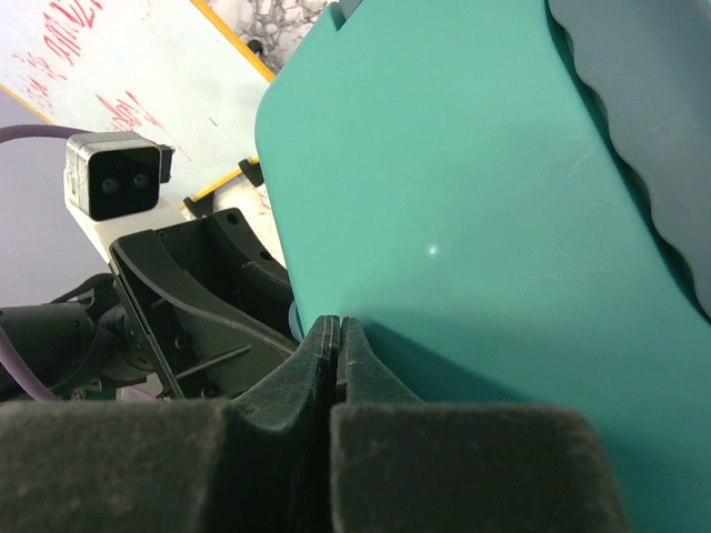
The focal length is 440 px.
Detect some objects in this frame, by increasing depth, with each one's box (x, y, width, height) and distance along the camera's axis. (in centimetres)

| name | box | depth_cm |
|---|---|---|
| gray wavy-edged plastic object | [549, 0, 162, 316] | 8.6 |
| whiteboard | [0, 0, 272, 203] | 38.6 |

